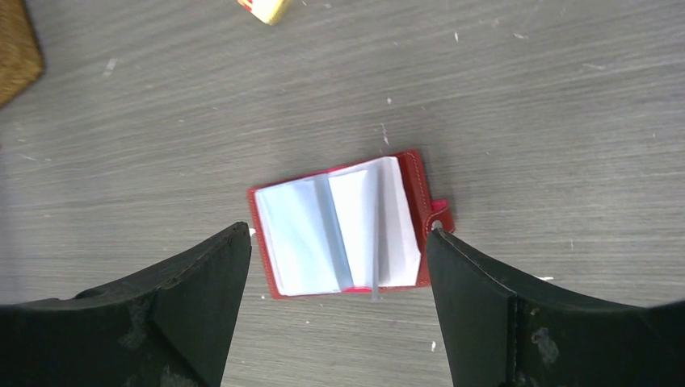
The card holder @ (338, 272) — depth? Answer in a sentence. The card holder @ (338, 272) has a depth from the camera of 0.282 m.
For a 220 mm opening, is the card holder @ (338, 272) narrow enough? yes
